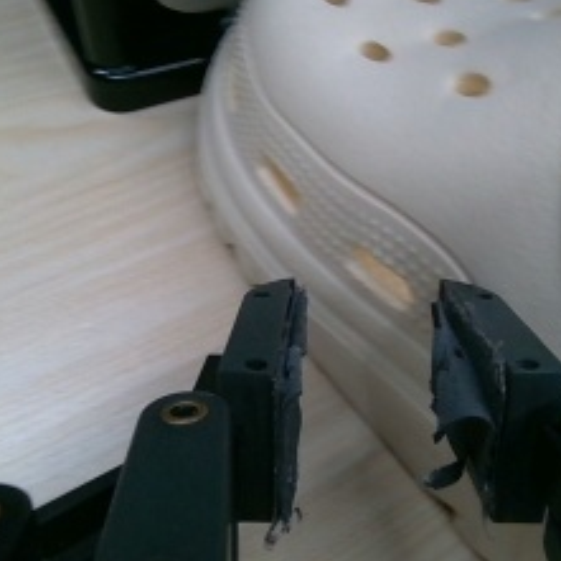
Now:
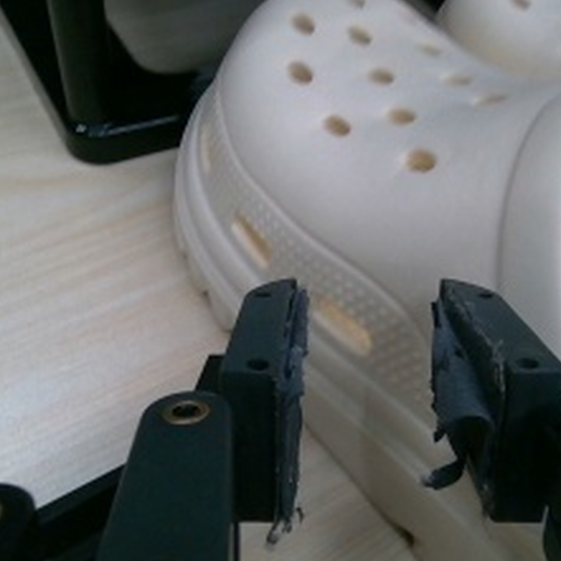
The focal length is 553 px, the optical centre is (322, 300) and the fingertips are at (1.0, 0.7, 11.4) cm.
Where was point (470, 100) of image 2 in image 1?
[532, 15]
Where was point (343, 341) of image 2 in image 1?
[381, 294]
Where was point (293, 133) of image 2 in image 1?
[325, 61]
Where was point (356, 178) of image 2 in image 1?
[398, 109]
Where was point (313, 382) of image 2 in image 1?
[347, 342]
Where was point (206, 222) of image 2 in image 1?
[231, 167]
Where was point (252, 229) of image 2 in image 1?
[280, 172]
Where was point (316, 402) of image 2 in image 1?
[349, 364]
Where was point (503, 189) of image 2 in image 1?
out of view
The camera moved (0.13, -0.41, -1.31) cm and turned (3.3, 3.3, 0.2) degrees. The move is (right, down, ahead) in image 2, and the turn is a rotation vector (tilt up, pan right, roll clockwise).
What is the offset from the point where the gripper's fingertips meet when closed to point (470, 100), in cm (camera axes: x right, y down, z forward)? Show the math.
Same point in image 1: (532, 15)
Lens distortion: small
Corrected for the turn = (532, 15) rotated by (-3.3, -3.3, -0.2) degrees = (490, 59)
Disparity in y = 59 - 100 = -41 px
Pixels from centre = 59 - 300 = -241 px
Depth = (focal length * move down - pixels from centre * move ahead) / disparity = (553 * (-0.41) - (-241) * (-1.31)) / (-41) = (-226.73 - 315.71) / (-41) = -542.44 / (-41) = 13.2 cm
Right of the camera = (x - centre x) * depth / focal length = (470 - 322) * 13.2 / 553 = 3.5 cm
Down from the camera = (y - centre y) * depth / focal length = (100 - 300) * 13.2 / 553 = -4.8 cm
From the fingertips = (right, down, depth) - fingertips = (3.5, -4.8, 13.2) - (1.0, 0.7, 11.4) = (2.5, -5.5, 1.8) cm
Between the fingers? no
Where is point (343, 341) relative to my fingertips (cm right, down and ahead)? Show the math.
Same point in image 1: (381, 294)
Lens distortion: small
Corrected for the turn = (381, 294) rotated by (-3.3, -3.3, -0.2) degrees = (349, 326)
Disparity in y = 326 - 341 = -15 px
Pixels from centre = 326 - 300 = 26 px
Depth = (focal length * move down - pixels from centre * move ahead) / disparity = (553 * (-0.41) - 26 * (-1.31)) / (-15) = (-226.73 - (-34.06)) / (-15) = -192.67 / (-15) = 12.8 cm
Right of the camera = (x - centre x) * depth / focal length = (343 - 322) * 12.8 / 553 = 0.5 cm
Down from the camera = (y - centre y) * depth / focal length = (341 - 300) * 12.8 / 553 = 0.9 cm
From the fingertips = (right, down, depth) - fingertips = (0.5, 0.9, 12.8) - (1.0, 0.7, 11.4) = (-0.5, 0.2, 1.4) cm
Between the fingers? maybe
